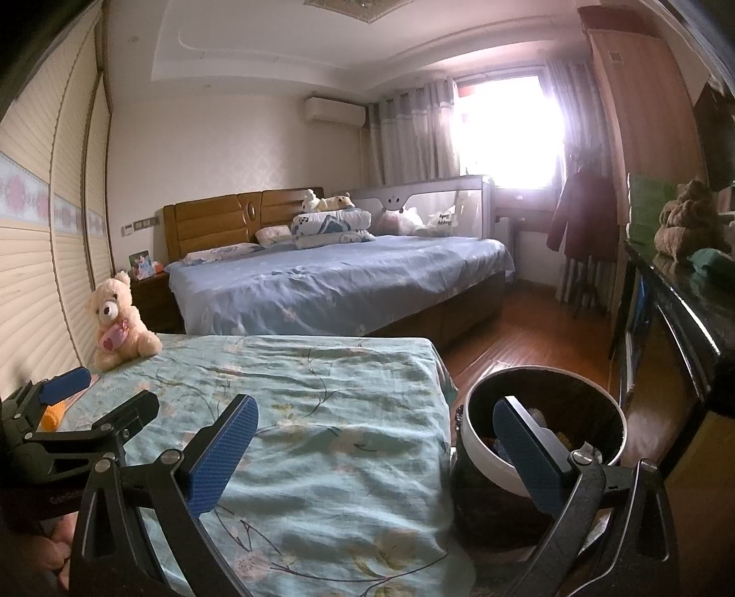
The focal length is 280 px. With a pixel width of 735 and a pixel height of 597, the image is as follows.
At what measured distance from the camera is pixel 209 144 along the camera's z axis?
6.781 ft

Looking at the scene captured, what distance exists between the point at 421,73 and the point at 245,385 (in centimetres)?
328.4

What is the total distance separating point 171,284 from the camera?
1704mm

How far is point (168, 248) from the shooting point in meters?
1.990

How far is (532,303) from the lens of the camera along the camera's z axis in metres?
2.035

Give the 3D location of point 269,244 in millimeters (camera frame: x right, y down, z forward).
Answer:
(-965, -665, 2461)

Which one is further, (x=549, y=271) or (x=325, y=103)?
(x=325, y=103)

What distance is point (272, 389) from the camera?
0.398m

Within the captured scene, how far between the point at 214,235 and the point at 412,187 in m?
1.841

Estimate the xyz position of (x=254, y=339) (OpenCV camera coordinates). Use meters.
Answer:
(-0.254, 0.052, 0.570)

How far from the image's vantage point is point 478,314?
63.07 inches

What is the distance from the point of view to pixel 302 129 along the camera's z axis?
2704 millimetres

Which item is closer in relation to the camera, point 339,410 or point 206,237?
point 339,410

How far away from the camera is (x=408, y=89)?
252.0 cm

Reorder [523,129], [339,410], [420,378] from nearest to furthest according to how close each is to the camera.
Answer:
[339,410] < [420,378] < [523,129]

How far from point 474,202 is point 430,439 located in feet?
6.341

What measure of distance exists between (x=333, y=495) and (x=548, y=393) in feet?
0.996

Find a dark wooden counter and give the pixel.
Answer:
(689, 312)
